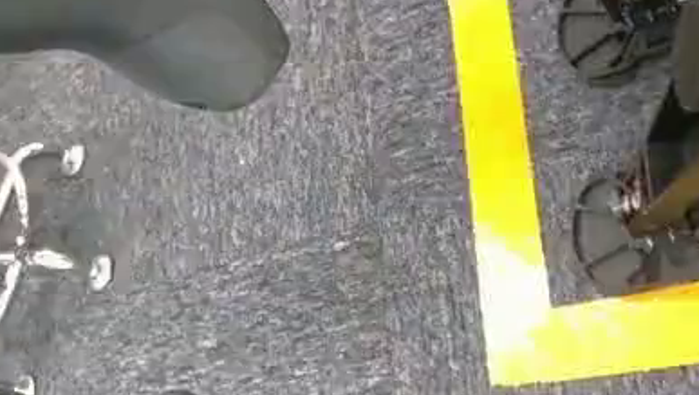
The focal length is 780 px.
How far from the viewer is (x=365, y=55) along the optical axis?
0.852 m

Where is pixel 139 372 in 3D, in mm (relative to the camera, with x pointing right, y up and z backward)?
(-248, -207, -899)

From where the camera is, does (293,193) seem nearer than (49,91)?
Yes

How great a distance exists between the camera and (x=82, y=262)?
3.327ft

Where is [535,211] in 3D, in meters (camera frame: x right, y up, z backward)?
(0.158, -0.013, -0.685)

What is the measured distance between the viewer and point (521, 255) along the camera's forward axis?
2.235 ft

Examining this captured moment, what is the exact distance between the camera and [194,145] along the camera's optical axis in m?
0.963

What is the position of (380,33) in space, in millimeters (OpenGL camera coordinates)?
(31, 175, -851)

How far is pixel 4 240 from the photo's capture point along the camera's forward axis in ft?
3.652

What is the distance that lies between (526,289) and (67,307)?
62.3 centimetres

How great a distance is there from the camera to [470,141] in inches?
29.27

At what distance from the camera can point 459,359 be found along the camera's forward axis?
0.686 meters

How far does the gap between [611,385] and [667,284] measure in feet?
0.288

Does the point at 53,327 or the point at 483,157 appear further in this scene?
the point at 53,327

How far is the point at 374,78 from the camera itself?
0.837 metres

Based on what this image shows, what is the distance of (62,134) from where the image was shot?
1124 millimetres

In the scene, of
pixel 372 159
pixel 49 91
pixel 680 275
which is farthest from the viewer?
pixel 49 91

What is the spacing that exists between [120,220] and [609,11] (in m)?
0.631

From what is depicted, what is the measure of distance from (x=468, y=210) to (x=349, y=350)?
6.93 inches

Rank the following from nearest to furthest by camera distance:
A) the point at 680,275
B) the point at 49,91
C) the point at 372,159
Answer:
the point at 680,275
the point at 372,159
the point at 49,91

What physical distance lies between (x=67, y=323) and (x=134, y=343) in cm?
13.4

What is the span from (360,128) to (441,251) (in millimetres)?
172

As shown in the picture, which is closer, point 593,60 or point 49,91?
point 593,60
